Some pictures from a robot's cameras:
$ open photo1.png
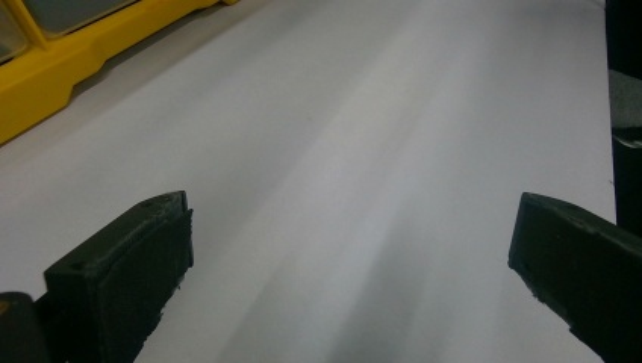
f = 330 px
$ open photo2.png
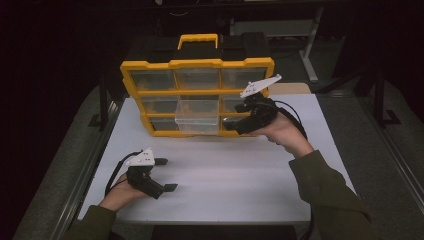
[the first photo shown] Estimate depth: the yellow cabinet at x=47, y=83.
About 6.6in
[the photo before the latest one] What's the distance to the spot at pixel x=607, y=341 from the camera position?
About 2.3in
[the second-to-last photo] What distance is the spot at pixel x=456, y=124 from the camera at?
About 8.1in
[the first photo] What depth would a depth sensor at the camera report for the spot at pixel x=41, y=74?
About 6.4in
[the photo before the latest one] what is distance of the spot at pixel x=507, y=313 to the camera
About 5.5in
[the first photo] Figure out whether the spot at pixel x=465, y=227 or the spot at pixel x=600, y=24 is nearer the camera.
The spot at pixel x=465, y=227
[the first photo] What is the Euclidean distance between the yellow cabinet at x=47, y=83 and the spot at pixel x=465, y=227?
About 8.8in
